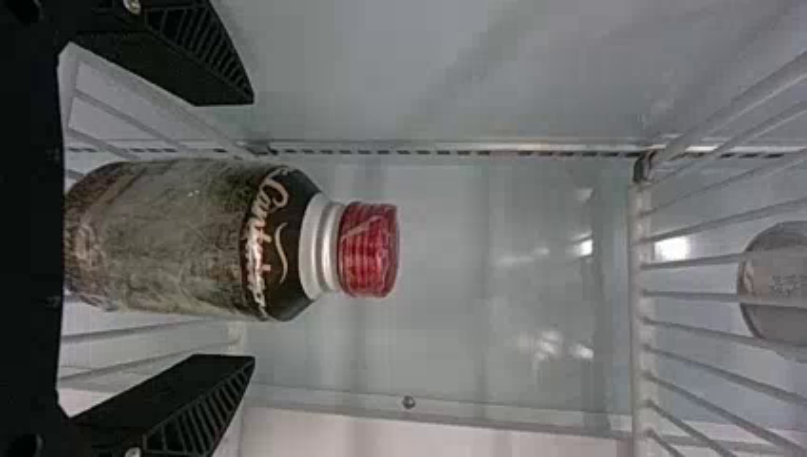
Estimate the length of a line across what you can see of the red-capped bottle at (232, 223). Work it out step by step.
Physical size ~ 6.3 cm
Edges: (228, 317), (235, 159)
Apparent size = sqrt((235 - 228)**2 + (317 - 159)**2) = 158 px
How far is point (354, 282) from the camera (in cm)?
15.7
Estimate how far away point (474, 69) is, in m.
0.186
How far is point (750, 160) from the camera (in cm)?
26.6
